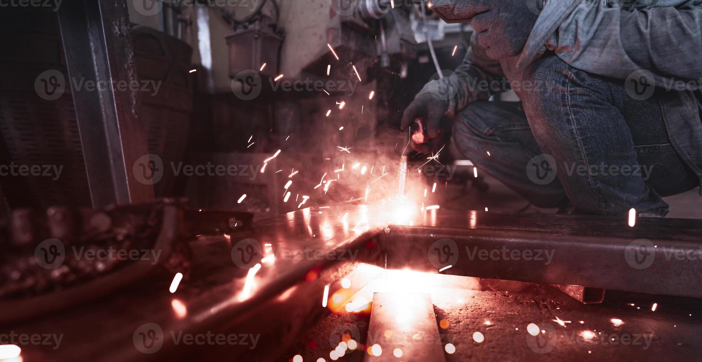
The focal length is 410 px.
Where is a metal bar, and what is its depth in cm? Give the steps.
Pixel: (403, 328)
Endpoints: (372, 309), (445, 359)
Size in pixels = sqrt((445 - 372)**2 + (359 - 309)**2) = 88 px
Real size ~ 12.8 cm
Depth = focal length * real size / size in pixels = 410 * 12.8 / 88 = 59.6 cm
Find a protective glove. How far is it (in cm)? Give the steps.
Pixel: (425, 113)
Endpoints: (402, 129), (442, 99)
Size in pixels = sqrt((442 - 402)**2 + (129 - 99)**2) = 50 px
Real size ~ 13.9 cm
Depth = focal length * real size / size in pixels = 410 * 13.9 / 50 = 114.0 cm
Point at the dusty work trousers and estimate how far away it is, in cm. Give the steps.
Pixel: (576, 143)
Endpoints: (458, 116), (696, 177)
Size in pixels = sqrt((696 - 458)**2 + (177 - 116)**2) = 246 px
Real size ~ 54.1 cm
Depth = focal length * real size / size in pixels = 410 * 54.1 / 246 = 90.2 cm
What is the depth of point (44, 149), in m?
1.075
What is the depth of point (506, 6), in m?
0.860
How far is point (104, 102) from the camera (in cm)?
84.6
